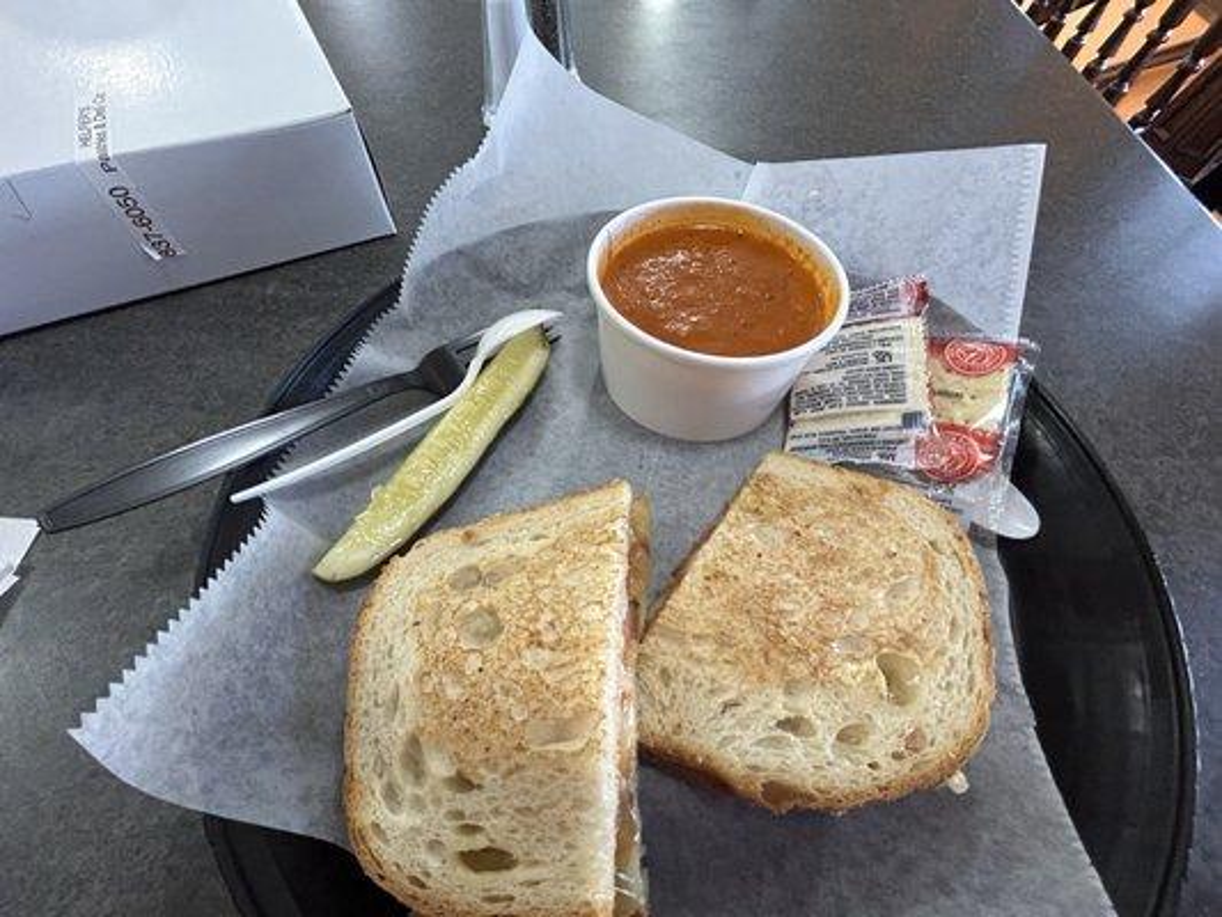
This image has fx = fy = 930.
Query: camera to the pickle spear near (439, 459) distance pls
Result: ~0.314 m.
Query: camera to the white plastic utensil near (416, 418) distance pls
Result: ~0.325 m.
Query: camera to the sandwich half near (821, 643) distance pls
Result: ~0.273 m.
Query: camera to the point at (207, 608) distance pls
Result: ~0.266 m.
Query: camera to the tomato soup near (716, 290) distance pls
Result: ~0.333 m.
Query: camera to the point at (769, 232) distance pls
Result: ~0.342 m.
